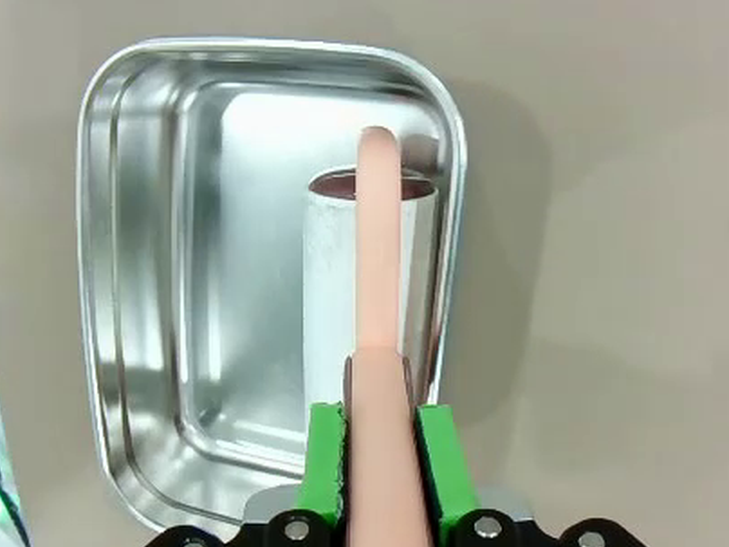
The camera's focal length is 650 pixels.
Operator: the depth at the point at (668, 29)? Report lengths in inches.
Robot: 8
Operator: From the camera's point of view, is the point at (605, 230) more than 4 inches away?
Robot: Yes
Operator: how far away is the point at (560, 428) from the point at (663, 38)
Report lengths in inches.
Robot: 6
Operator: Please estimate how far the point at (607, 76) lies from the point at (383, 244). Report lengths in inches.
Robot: 4
